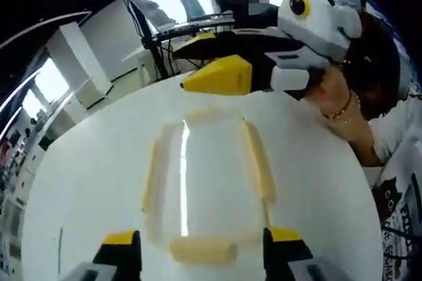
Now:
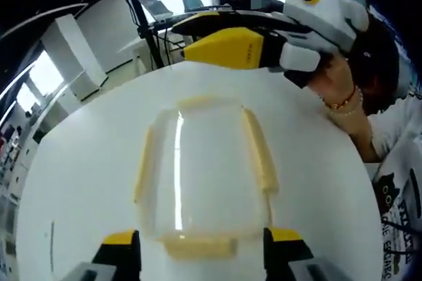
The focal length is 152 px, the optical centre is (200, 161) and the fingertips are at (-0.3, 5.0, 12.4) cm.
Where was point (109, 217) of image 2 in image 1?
[117, 224]
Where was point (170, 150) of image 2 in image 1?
[175, 162]
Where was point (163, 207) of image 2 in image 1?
[169, 215]
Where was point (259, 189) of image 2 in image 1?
[257, 198]
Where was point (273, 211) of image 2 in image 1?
[271, 220]
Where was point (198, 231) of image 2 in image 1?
[201, 237]
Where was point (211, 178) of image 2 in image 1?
[213, 188]
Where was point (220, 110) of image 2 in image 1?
[222, 123]
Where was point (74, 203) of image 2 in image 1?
[80, 209]
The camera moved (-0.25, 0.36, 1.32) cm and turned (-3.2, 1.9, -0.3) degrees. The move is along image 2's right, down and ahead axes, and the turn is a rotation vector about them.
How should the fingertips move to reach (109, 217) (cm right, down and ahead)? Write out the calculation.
Same point in image 1: (117, 224)
Lens distortion: too large to triangulate
Estimated depth ≈ 16.6 cm
Right of the camera ≈ -12.0 cm
Down from the camera ≈ 7.5 cm
Offset = (right, down, depth) − fingertips = (-12.0, 7.5, 16.6) − (-0.3, 5.0, 12.4) = (-11.7, 2.5, 4.2) cm
If I closed now, would that point be between the fingertips? no
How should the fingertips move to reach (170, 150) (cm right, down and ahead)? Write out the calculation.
Same point in image 1: (175, 162)
Lens distortion: small
With the camera's turn undone = (175, 162) rotated by (3.2, -1.9, 0.3) degrees = (170, 153)
Parallax in y = 153 − 150 = 3 px, too small to triangulate
Estimated depth ≈ 19.9 cm
Right of the camera = (x − centre x) × depth ÷ focal length = (170 − 200) × 19.9 ÷ 152 = -3.9 cm
Down from the camera = (y − centre y) × depth ÷ focal length = (150 − 161) × 19.9 ÷ 152 = -1.4 cm
Offset = (right, down, depth) − fingertips = (-3.9, -1.4, 19.9) − (-0.3, 5.0, 12.4) = (-3.6, -6.4, 7.5) cm
If I closed now, would that point be between the fingertips? no
